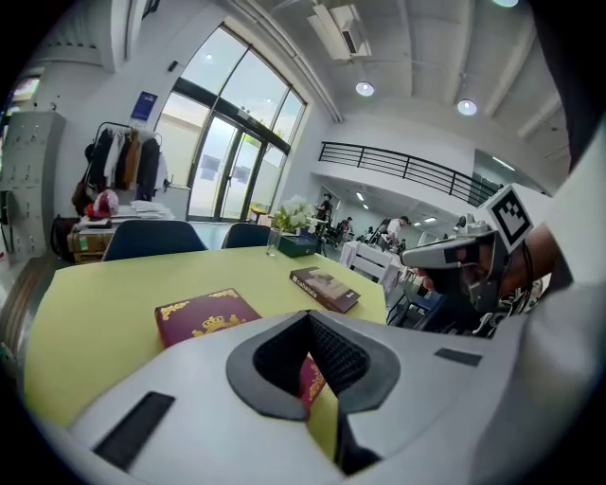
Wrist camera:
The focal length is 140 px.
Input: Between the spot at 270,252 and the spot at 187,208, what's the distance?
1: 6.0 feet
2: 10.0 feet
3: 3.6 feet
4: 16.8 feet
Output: 2: 10.0 feet
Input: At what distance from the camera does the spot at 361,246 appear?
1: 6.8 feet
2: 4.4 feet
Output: 2: 4.4 feet
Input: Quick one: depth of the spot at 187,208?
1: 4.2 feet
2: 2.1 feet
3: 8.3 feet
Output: 3: 8.3 feet
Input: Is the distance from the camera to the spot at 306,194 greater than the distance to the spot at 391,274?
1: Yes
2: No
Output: 1: Yes
